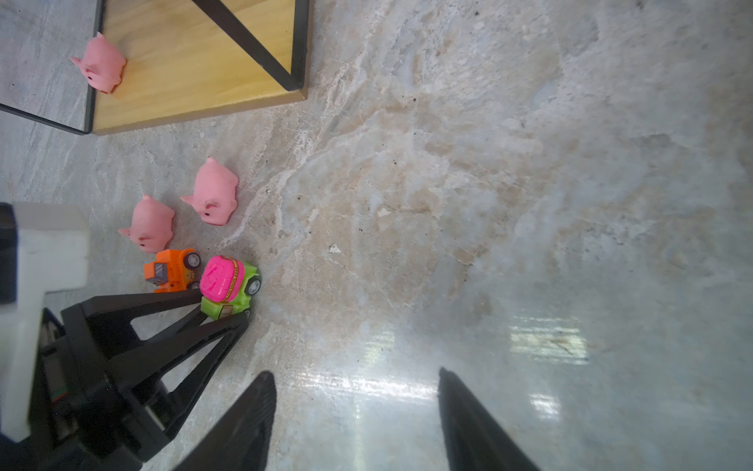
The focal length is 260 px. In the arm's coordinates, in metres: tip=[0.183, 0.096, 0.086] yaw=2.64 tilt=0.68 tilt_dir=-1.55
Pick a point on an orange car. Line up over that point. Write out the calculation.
Orange car: pixel (171, 269)
Going straight down, the gripper lands at: (401, 333)
Gap right in the picture: about -0.186 m
Gap up in the picture: about 0.037 m
Picture right, in the arm's axes = (cos(yaw), sin(yaw)) = (cos(2.64), sin(2.64)) = (-0.877, 0.481)
Picture up, in the arm's axes = (-sin(yaw), cos(yaw)) = (-0.481, -0.877)
Move = gap right * picture right + gap up * picture up = -0.186 * (-0.877, 0.481) + 0.037 * (-0.481, -0.877) = (0.145, -0.122) m
Goal = tip + move = (0.183, 0.096) + (0.145, -0.122) = (0.328, -0.026) m
Distance to move = sqrt(0.145^2 + (-0.122)^2) = 0.189 m
Lined up to begin with (within 0.02 m)? 0.189 >= 0.02, so no
